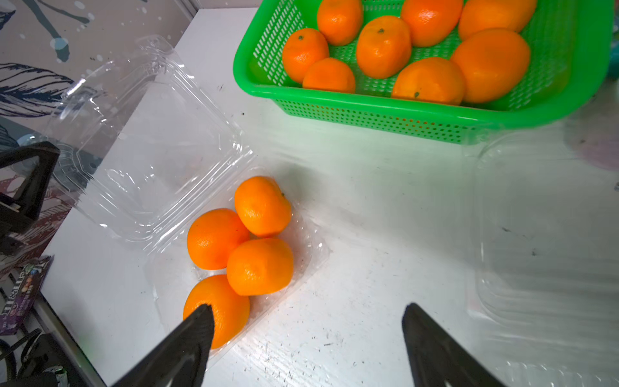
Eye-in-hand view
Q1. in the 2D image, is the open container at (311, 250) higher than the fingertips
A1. yes

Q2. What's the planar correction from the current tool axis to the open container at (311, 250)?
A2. 0.3 cm right, 10.6 cm down

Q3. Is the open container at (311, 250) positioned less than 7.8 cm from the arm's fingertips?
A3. no

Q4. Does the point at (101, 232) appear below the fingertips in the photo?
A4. no

